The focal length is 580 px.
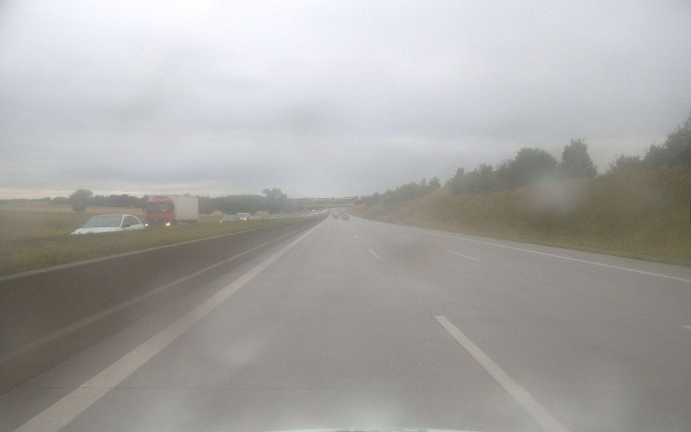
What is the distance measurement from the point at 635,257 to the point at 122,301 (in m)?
20.3

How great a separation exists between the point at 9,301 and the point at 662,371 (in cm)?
624

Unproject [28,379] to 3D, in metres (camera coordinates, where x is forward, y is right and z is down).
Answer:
(5.14, -2.85, 1.40)

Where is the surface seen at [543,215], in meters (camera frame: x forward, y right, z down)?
(48.80, 16.16, 0.23)

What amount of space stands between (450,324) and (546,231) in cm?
3670

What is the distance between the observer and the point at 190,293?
10733 millimetres

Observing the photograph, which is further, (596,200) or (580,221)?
(596,200)

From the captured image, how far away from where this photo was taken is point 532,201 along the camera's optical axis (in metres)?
59.7

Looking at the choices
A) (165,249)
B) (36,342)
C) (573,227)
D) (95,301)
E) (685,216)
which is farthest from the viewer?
(573,227)

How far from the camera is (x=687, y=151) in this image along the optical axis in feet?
141

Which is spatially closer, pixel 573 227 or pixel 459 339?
pixel 459 339

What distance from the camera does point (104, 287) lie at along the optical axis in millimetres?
7128

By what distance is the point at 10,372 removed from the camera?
4.94 meters

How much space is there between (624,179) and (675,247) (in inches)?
878

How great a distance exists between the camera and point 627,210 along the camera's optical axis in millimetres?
36446

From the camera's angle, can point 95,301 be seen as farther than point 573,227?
No

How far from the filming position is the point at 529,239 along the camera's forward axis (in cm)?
3580

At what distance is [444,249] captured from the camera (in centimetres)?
2591

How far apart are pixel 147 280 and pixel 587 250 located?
2300 cm

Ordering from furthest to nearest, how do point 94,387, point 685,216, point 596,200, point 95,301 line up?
point 596,200, point 685,216, point 95,301, point 94,387

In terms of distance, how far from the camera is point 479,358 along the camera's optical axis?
6270 mm

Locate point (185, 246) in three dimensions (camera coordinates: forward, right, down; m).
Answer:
(11.18, -3.18, 0.63)

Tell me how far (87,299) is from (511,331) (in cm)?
532
